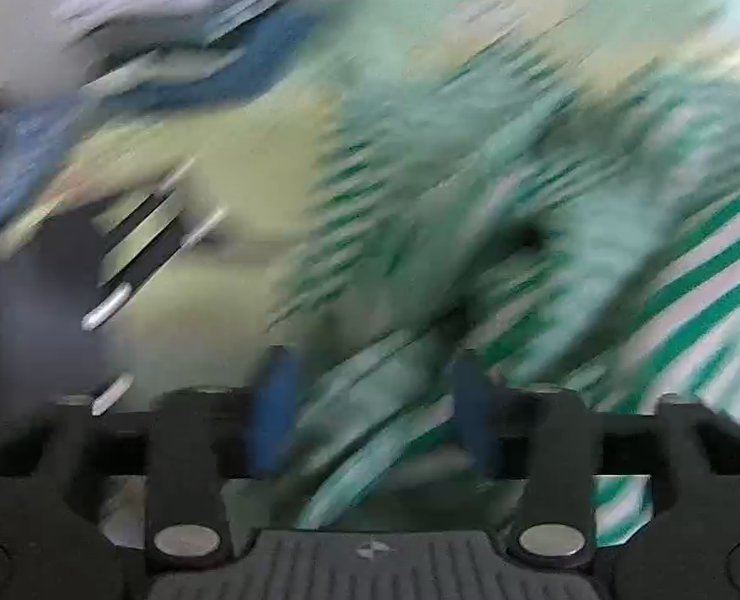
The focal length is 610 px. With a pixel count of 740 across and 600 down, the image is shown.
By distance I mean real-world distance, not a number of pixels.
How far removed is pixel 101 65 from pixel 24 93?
635 millimetres

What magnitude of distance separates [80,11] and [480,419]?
27.58 inches

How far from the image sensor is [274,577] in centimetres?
5.9

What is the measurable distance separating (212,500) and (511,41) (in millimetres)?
546

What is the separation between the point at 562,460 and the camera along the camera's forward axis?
8.0 cm

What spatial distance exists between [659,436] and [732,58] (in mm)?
444

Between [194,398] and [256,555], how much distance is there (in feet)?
0.140

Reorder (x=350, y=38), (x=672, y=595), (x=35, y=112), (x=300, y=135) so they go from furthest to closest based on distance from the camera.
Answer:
1. (x=35, y=112)
2. (x=350, y=38)
3. (x=300, y=135)
4. (x=672, y=595)

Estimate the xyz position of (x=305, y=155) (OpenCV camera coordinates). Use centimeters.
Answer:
(-5.6, -12.4, 52.8)

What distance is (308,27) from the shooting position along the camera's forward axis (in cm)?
69.0

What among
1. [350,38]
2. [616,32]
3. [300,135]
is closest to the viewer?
[616,32]

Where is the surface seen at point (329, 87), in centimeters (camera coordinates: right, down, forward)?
(-4.0, -20.8, 58.8)

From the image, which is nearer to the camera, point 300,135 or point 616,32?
point 616,32

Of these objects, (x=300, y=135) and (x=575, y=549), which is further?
(x=300, y=135)

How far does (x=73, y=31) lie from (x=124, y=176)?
0.195 metres

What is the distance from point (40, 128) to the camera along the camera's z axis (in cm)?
89.7

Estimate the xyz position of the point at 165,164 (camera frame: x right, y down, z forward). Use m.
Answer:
(-0.214, -0.137, 0.617)

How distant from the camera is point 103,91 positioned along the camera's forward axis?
2.256ft

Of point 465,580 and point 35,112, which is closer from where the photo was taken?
point 465,580

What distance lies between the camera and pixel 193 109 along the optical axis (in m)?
0.669

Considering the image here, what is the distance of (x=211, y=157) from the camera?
58.8 cm

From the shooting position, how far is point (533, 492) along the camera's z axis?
0.073 meters

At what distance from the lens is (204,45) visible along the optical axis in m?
0.588
